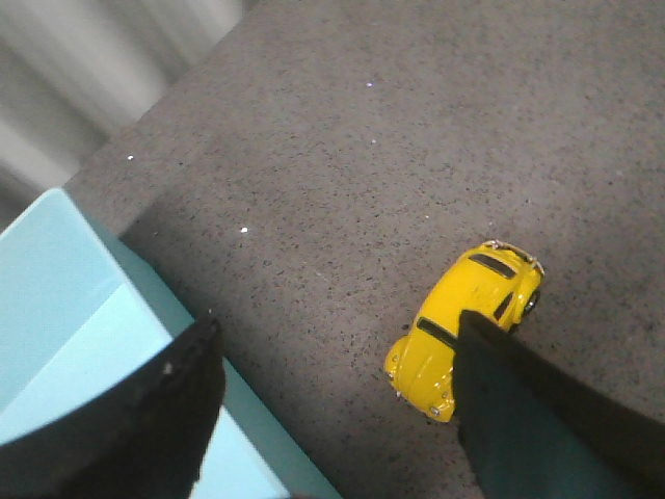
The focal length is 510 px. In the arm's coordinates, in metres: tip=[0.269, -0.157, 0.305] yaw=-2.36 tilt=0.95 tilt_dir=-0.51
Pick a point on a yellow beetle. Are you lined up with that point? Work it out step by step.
Yellow beetle: pixel (495, 280)
Going straight down, the gripper lands at: (452, 471)
Error right in the picture ≈ 0.037 m
Error up in the picture ≈ 0.089 m
Picture right, in the arm's axes = (cos(yaw), sin(yaw)) = (cos(-2.36), sin(-2.36)) = (-0.710, -0.704)
Picture up, in the arm's axes = (-sin(yaw), cos(yaw)) = (0.704, -0.710)
Move = error right × picture right + error up × picture up = 0.037 × (-0.710, -0.704) + 0.089 × (0.704, -0.710) = (0.036, -0.089) m
Goal = tip + move = (0.269, -0.157) + (0.036, -0.089) = (0.305, -0.246) m
Length of the move = √(0.036² + (-0.089)²) = 0.096 m
Lined up (within 0.02 m)? 0.096 ≥ 0.02, so no
